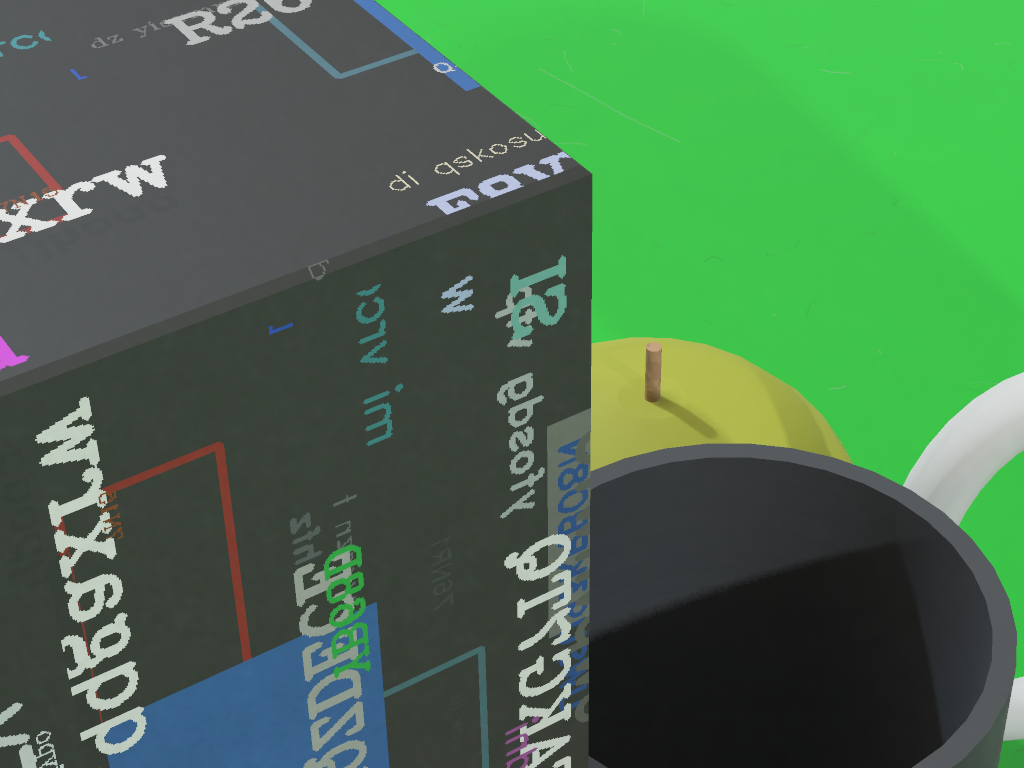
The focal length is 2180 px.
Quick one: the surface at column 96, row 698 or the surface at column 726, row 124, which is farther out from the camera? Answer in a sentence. Comparing the surface at column 96, row 698 and the surface at column 726, row 124, the more distant object is the surface at column 726, row 124.
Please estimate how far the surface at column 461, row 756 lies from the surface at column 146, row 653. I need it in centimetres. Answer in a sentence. The surface at column 146, row 653 lies at a distance from the surface at column 461, row 756 of about 4.6 cm.
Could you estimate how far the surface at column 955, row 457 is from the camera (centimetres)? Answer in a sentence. Looking through the camera, the surface at column 955, row 457 is about 31.1 cm away.
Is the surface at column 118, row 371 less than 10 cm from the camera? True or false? False
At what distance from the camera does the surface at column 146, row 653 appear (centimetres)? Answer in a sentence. The camera is separated from the surface at column 146, row 653 by 19.3 cm.
